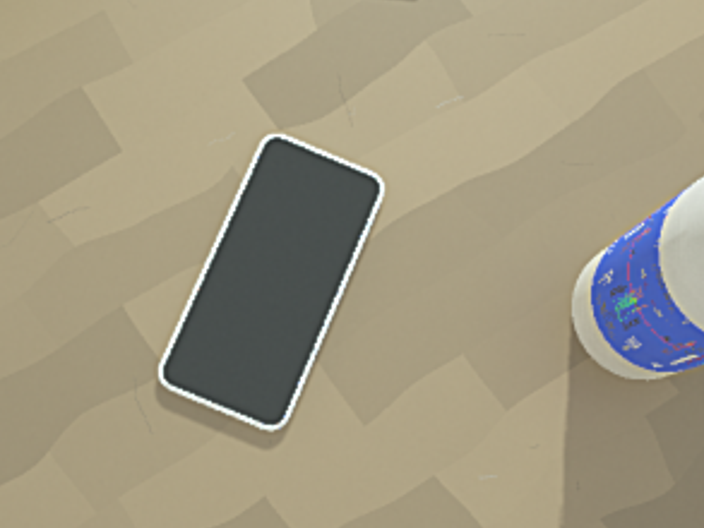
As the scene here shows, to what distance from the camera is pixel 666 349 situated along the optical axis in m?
0.56

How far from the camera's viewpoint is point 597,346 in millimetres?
639

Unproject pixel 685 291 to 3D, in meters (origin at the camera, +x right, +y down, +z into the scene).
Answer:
(0.136, 0.011, 0.496)

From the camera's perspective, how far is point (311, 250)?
2.134ft

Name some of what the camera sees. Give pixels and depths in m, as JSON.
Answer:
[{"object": "phone", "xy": [272, 282], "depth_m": 0.646}]

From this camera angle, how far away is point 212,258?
64.6cm

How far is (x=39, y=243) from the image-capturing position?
64.9cm

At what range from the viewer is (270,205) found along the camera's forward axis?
653mm

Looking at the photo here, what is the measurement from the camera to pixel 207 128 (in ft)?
2.19

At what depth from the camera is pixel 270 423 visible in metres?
0.63
